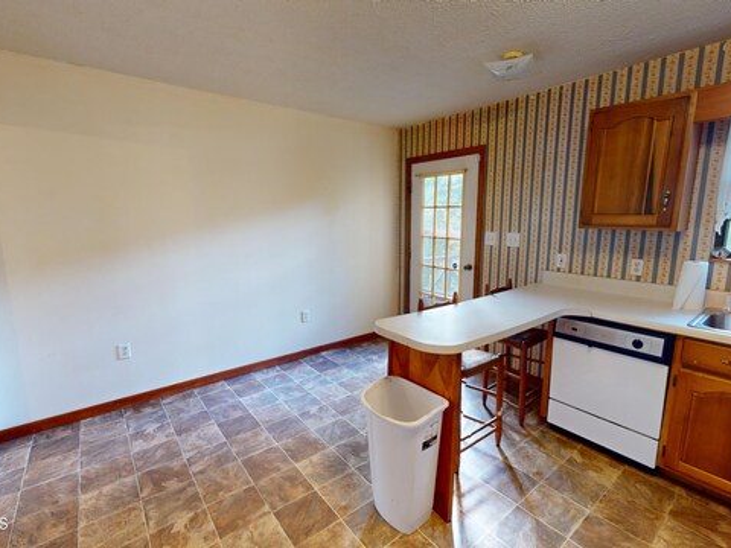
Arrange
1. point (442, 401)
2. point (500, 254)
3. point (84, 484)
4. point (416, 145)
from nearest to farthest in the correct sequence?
1. point (442, 401)
2. point (84, 484)
3. point (500, 254)
4. point (416, 145)

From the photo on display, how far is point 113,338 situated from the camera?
104 inches

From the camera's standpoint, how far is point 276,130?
125 inches

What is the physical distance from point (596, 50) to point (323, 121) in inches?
87.5

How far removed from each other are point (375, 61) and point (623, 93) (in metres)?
1.59

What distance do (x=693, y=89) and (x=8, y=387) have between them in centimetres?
442

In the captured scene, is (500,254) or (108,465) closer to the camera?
(108,465)

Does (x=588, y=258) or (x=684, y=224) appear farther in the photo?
(x=588, y=258)

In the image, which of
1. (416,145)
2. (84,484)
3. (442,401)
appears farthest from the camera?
(416,145)

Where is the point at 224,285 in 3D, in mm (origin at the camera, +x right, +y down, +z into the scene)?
(-1157, 95, 3076)

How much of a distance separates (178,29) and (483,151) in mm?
2320

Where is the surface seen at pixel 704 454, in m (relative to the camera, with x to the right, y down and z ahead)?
(1.66, 0.88, 1.72)

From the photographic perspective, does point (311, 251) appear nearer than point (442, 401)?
No

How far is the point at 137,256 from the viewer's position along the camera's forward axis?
267 centimetres

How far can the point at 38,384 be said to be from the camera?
8.05ft

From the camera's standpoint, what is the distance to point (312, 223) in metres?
3.51

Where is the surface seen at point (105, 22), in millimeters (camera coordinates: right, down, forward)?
(-1257, -1227, 1828)

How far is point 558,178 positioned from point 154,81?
2.96m

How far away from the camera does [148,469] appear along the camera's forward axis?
2109 millimetres

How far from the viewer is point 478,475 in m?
1.98

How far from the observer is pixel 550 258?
274 centimetres

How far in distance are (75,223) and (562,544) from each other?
3.25m

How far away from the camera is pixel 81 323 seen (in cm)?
254
